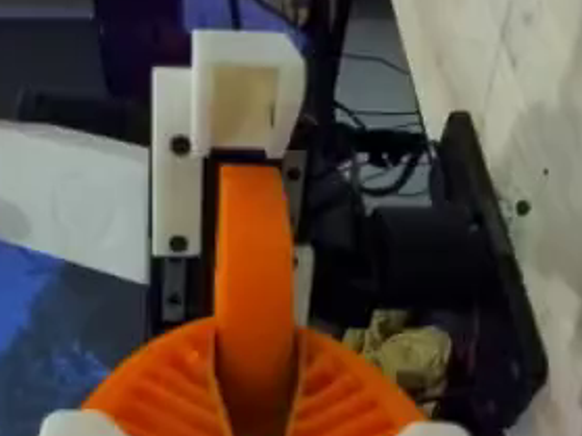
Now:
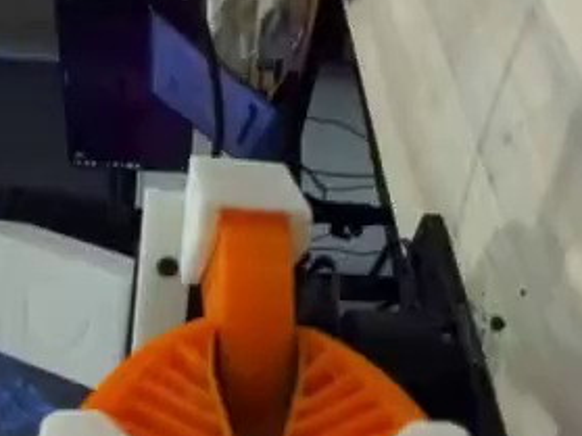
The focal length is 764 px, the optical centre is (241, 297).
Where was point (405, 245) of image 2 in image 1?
[434, 147]
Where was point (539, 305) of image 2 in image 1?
[561, 182]
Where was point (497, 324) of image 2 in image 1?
[522, 208]
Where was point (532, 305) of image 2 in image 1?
[555, 183]
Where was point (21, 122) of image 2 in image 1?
[60, 82]
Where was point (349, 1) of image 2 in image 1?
out of view
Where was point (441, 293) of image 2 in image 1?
[468, 187]
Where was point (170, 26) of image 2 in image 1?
out of view
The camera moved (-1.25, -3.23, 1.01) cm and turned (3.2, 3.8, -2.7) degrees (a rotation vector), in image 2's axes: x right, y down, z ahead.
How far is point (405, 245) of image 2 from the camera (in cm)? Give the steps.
Match in image 1: (434, 147)
Lens distortion: small
Corrected for the turn = (434, 147) rotated by (-3.2, -3.8, 2.7) degrees = (385, 201)
Disparity in y = 201 - 245 = -44 px
Pixels from centre = 201 - 297 = -96 px
Depth = (focal length × move down - pixels from centre × move ahead) / disparity = (764 × (-3.23) - (-96) × 1.01) / (-44) = (-2467.72 - (-96.96)) / (-44) = -2370.76 / (-44) = 53.9 cm
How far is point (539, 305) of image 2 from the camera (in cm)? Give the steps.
Match in image 1: (561, 182)
Lens distortion: small
Corrected for the turn = (561, 182) rotated by (-3.2, -3.8, 2.7) degrees = (505, 241)
Disparity in y = 241 - 305 = -64 px
Pixels from centre = 241 - 297 = -56 px
Depth = (focal length × move down - pixels from centre × move ahead) / disparity = (764 × (-3.23) - (-56) × 1.01) / (-64) = (-2467.72 - (-56.56)) / (-64) = -2411.16 / (-64) = 37.7 cm
